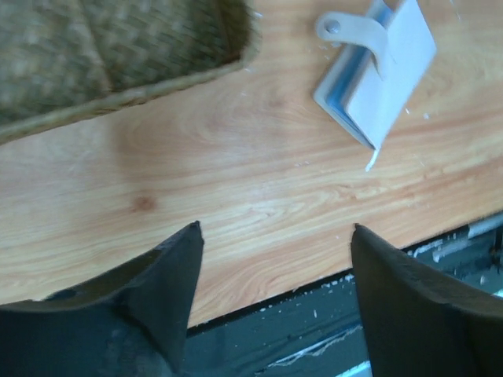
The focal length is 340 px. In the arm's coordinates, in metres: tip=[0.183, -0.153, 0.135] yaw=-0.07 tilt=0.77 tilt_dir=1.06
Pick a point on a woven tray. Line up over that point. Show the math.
Woven tray: pixel (49, 62)
Where the gripper would land: (212, 181)
Offset right in the image ~ -0.099 m
Offset up in the image ~ 0.080 m
Image right, in the arm's axes = (cos(yaw), sin(yaw)) = (cos(-0.07), sin(-0.07)) = (0.998, -0.070)
Image up, in the arm's axes = (-sin(yaw), cos(yaw)) = (0.070, 0.998)
Move = offset right * image right + offset up * image up = -0.099 * (0.998, -0.070) + 0.080 * (0.070, 0.998) = (-0.093, 0.087) m
Target = tip + move = (0.183, -0.153) + (-0.093, 0.087) = (0.090, -0.066) m
Distance to move = sqrt((-0.093)**2 + 0.087**2) = 0.127 m
Lined up before the move (within 0.02 m)? 0.127 >= 0.02, so no
